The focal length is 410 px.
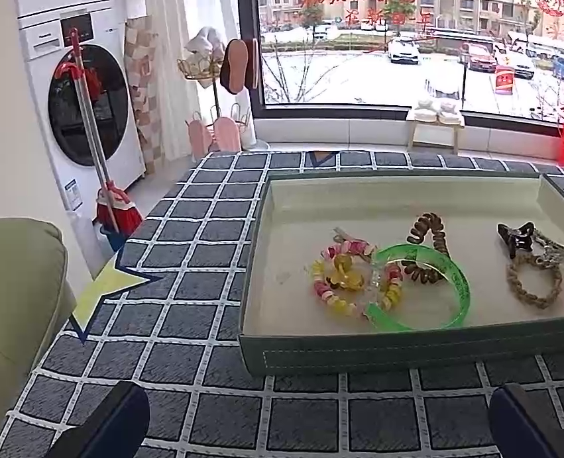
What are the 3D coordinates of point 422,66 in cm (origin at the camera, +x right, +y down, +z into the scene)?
(68.9, -83.9, 187.0)

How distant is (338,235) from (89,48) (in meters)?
1.52

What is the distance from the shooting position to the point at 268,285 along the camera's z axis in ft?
0.98

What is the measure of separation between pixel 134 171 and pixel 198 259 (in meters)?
1.62

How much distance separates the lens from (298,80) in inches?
81.07

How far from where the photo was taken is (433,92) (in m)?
1.92

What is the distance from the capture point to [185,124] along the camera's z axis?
1.94 meters

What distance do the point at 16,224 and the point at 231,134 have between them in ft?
4.45

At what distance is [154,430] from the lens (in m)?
0.20

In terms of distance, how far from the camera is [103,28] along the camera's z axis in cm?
144.6

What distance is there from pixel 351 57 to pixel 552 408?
2019 mm

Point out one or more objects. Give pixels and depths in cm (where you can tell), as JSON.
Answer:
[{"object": "braided tan bracelet", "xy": [533, 285]}, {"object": "green bangle", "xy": [450, 308]}, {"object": "brown spiral hair tie", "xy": [430, 235]}, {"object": "shallow green tray", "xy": [447, 341], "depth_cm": 20.8}, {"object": "multicoloured bead bracelet", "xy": [337, 302]}]

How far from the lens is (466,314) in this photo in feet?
0.82

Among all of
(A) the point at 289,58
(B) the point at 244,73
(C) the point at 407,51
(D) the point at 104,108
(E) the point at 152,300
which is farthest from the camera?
(A) the point at 289,58

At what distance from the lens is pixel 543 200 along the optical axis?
1.171 ft

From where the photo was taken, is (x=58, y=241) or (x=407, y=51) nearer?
(x=58, y=241)

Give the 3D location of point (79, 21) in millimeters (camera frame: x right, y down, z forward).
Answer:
(-791, -812, 1293)

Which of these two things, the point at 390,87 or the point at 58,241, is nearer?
the point at 58,241
